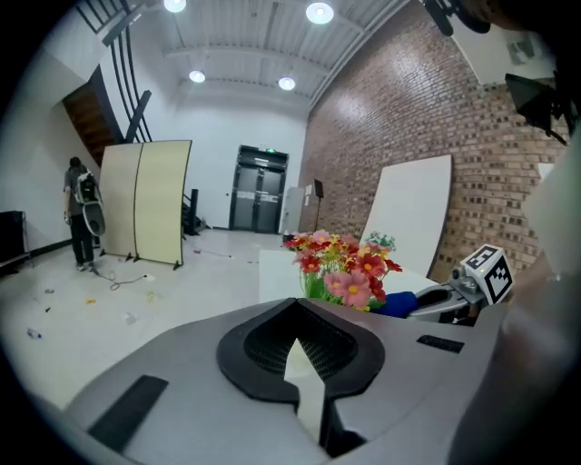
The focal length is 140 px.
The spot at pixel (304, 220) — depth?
428 cm
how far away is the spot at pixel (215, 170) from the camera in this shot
434 cm
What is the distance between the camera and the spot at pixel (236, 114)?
409 cm
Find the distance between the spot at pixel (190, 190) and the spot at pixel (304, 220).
421 cm
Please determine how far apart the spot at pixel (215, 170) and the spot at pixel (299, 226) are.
366 cm
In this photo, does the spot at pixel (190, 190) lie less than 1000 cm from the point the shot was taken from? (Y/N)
Y
